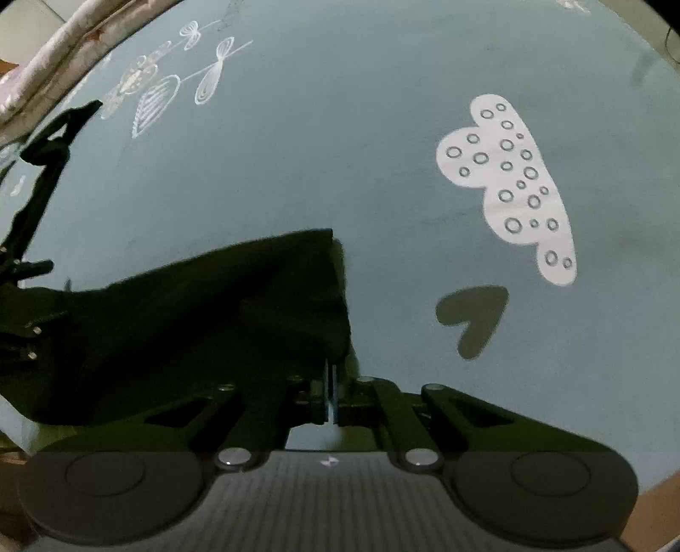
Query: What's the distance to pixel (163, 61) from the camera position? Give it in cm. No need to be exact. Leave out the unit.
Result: 30
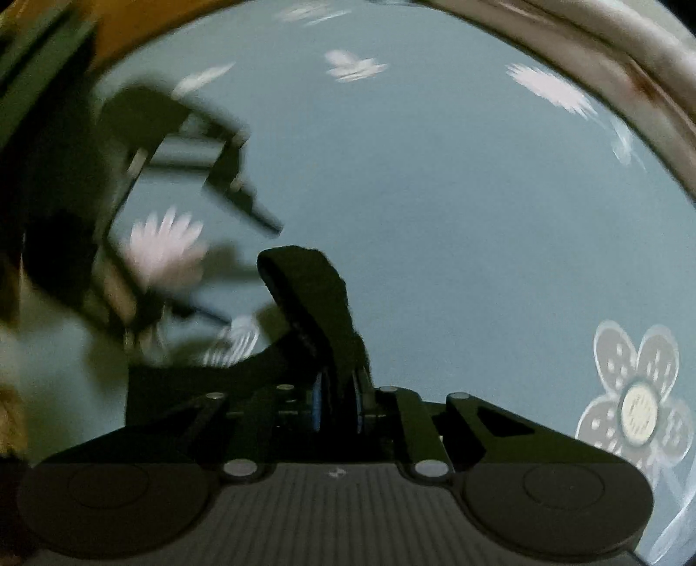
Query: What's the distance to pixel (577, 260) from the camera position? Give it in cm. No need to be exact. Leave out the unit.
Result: 24
